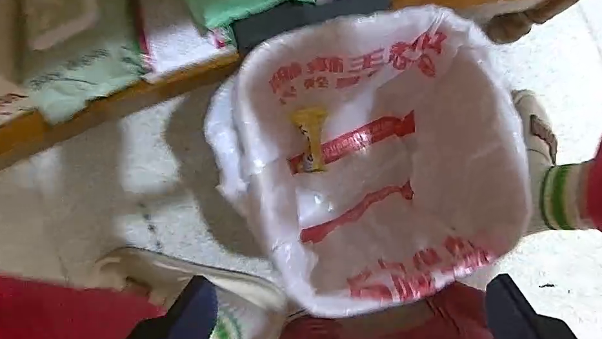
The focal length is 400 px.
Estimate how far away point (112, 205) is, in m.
0.457
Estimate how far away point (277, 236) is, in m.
0.281
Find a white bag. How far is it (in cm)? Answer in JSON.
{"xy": [419, 197], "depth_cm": 44.4}
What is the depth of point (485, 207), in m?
0.356
